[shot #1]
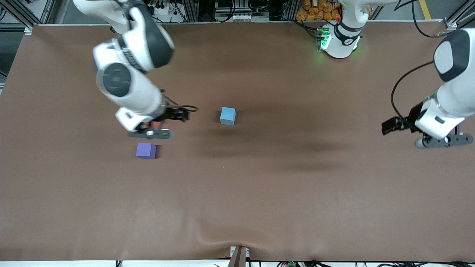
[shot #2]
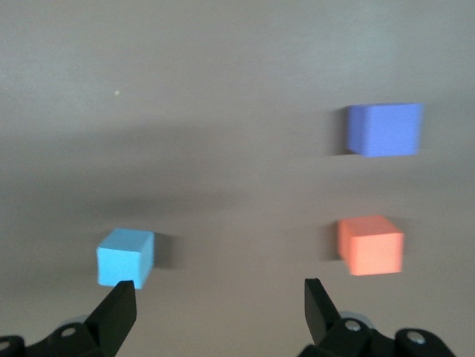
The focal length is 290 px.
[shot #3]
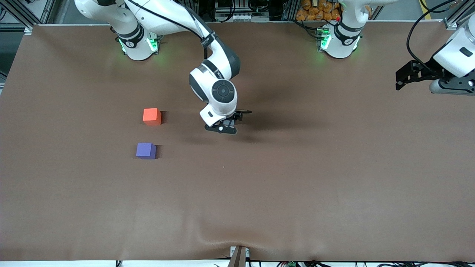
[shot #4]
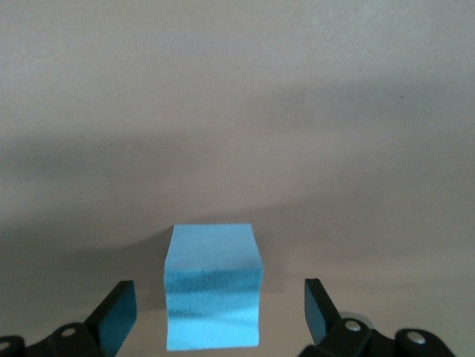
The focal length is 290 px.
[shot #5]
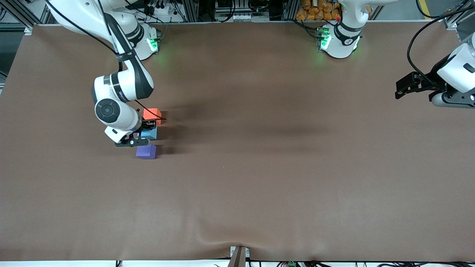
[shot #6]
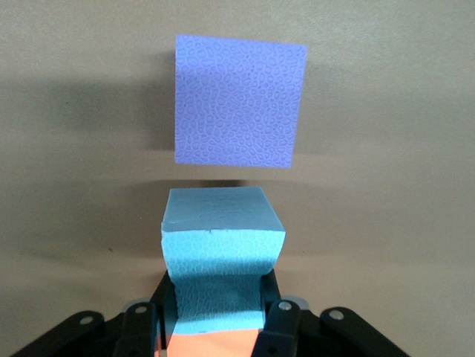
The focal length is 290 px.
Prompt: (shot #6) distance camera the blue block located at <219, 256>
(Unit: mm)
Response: 138 mm

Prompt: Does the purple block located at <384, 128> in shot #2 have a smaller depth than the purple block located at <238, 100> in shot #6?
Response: no

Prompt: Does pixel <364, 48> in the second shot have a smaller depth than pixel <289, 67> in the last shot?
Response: no

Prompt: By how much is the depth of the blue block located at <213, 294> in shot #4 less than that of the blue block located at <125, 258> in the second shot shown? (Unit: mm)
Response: 219 mm

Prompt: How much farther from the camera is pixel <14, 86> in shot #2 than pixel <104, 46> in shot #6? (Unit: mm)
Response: 204 mm

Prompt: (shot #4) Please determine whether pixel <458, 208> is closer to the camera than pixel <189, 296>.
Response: no

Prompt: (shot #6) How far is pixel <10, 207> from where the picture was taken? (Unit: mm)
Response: 207 mm

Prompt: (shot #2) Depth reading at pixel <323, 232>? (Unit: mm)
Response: 437 mm

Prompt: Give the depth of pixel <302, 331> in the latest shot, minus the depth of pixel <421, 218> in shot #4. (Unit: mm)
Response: -132 mm

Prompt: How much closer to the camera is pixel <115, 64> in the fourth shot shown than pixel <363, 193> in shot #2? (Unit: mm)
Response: 234 mm

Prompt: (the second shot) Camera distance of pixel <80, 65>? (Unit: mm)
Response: 372 mm

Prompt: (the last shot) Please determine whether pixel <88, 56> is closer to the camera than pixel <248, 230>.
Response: no

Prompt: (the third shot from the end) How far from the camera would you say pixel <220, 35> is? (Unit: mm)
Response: 184 mm

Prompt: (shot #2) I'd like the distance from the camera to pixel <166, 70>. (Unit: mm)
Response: 373 mm

